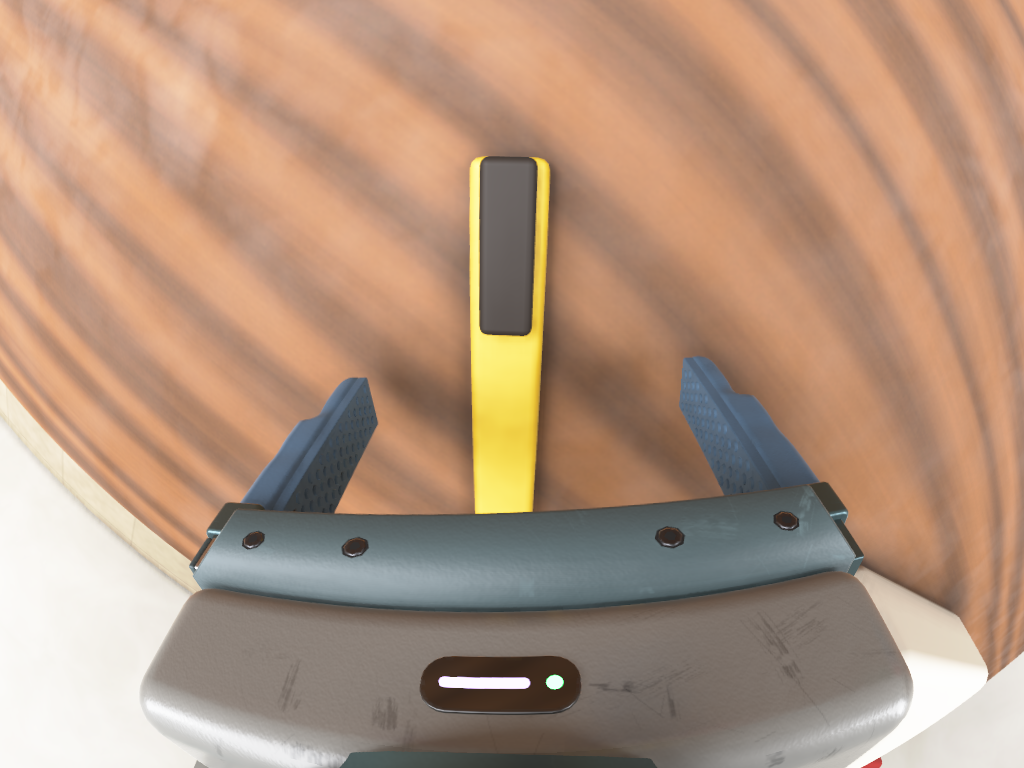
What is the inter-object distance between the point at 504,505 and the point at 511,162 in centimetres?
13.8

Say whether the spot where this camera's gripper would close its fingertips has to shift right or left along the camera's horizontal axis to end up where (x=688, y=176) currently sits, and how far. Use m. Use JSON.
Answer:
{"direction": "right", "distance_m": 0.056}

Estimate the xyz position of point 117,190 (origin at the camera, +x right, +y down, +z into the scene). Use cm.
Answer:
(-18.0, -8.9, 14.9)

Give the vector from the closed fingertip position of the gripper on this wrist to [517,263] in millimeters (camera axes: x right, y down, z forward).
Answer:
(-3, -41, -17)

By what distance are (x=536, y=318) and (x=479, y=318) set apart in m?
0.020

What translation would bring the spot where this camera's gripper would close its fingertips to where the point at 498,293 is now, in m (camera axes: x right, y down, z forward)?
(-0.009, -0.032, -0.013)

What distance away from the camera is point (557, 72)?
0.130 m

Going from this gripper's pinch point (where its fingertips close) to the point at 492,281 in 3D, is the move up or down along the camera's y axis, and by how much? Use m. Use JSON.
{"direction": "up", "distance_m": 0.036}

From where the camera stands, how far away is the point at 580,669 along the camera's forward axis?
0.049 meters

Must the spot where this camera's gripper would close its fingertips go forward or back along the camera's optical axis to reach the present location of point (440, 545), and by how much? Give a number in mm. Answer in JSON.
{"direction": "back", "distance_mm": 93}

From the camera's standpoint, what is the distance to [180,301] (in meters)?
0.173

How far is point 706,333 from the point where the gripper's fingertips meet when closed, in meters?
0.073

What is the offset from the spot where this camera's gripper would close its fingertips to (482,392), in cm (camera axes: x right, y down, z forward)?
(-1.6, 0.0, 1.2)

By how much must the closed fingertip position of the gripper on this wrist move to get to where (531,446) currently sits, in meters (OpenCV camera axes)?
(0.003, 0.022, 0.022)

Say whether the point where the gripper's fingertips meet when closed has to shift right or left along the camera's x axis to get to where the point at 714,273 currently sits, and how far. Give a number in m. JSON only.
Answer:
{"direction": "right", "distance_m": 0.069}

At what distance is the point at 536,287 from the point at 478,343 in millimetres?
29

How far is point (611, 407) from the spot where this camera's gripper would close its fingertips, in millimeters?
42

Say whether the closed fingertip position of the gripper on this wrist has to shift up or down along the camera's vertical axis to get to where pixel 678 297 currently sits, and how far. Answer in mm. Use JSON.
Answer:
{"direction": "up", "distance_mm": 34}

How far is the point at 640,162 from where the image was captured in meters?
0.142

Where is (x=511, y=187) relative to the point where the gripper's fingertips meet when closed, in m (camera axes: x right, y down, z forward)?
(-0.005, -0.063, -0.029)
